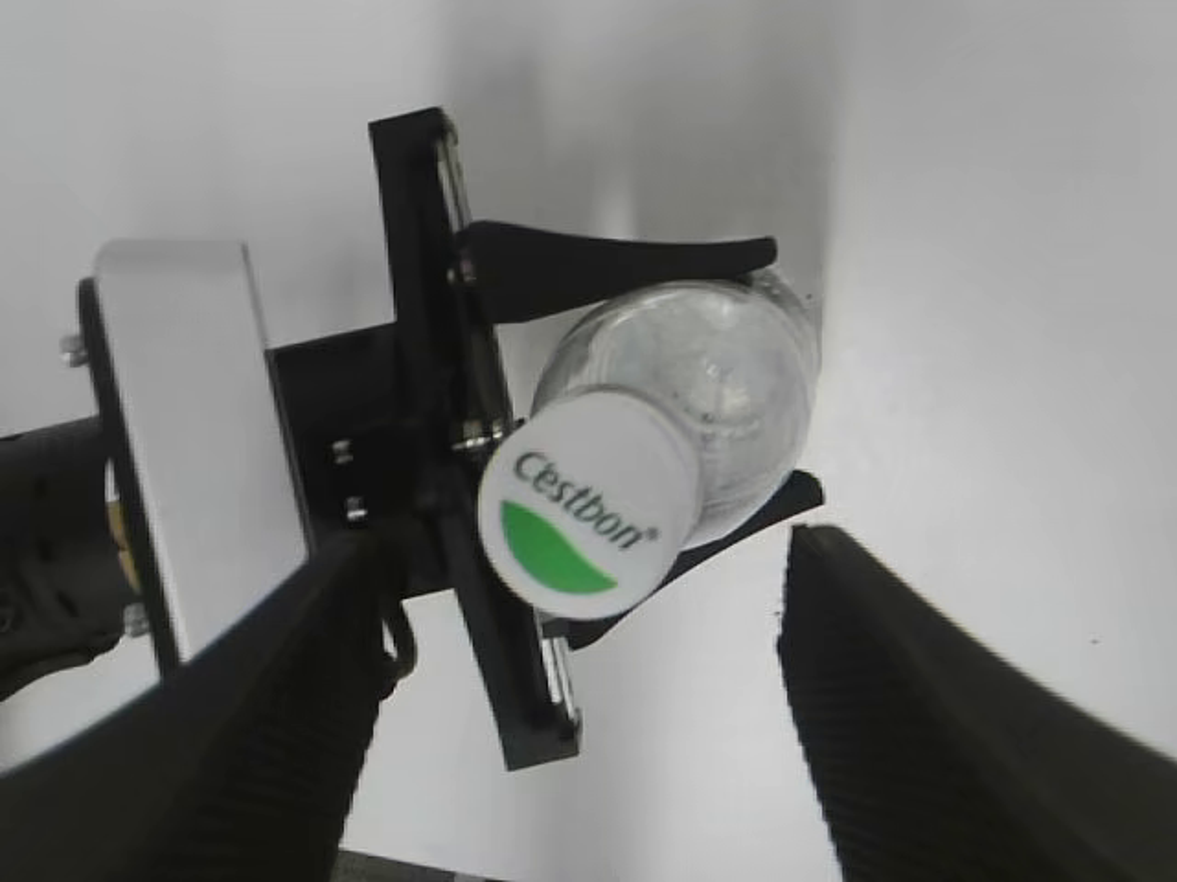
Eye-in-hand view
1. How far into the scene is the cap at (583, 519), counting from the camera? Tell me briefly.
The distance from the camera to the cap at (583, 519) is 5.3 in.
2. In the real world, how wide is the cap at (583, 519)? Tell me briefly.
For the cap at (583, 519), the width is 1.4 in.
